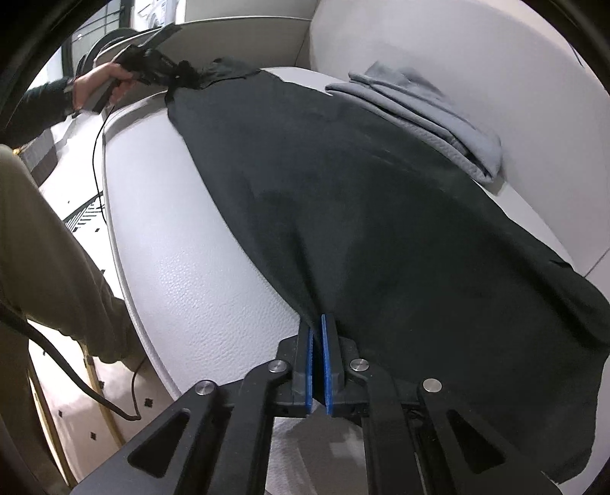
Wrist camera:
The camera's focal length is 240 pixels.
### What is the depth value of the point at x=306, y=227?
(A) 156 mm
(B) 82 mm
(A) 156 mm

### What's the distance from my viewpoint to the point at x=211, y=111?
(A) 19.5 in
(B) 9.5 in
(B) 9.5 in

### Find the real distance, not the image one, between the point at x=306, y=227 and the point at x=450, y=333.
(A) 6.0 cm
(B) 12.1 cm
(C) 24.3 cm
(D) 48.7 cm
(B) 12.1 cm

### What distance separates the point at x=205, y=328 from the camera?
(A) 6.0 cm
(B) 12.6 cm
(B) 12.6 cm

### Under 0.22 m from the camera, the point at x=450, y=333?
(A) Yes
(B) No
(A) Yes

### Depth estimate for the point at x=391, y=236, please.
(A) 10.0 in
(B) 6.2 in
(B) 6.2 in

